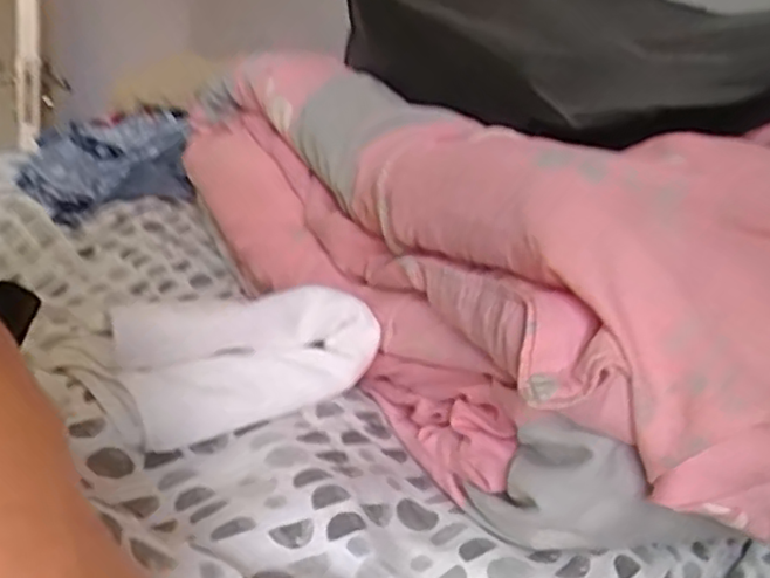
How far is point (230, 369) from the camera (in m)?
0.440
